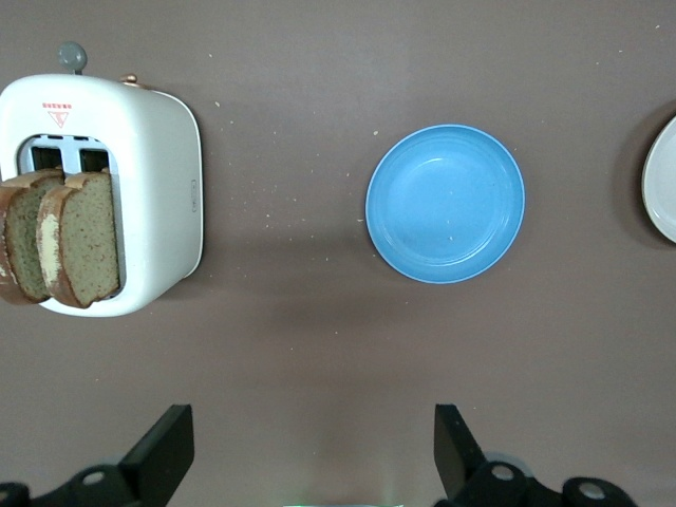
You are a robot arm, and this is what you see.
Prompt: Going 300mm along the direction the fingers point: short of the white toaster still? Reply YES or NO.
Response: NO

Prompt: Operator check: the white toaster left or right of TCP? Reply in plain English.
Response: My answer: left.

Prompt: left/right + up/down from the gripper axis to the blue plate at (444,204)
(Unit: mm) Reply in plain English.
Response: It's 141mm right and 99mm up.

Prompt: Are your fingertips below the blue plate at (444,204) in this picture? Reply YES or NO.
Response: YES.

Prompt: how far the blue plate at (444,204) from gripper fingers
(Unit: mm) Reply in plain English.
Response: My estimate: 408mm.

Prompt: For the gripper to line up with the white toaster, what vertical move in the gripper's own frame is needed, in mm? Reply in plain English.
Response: Estimate: 115mm up.

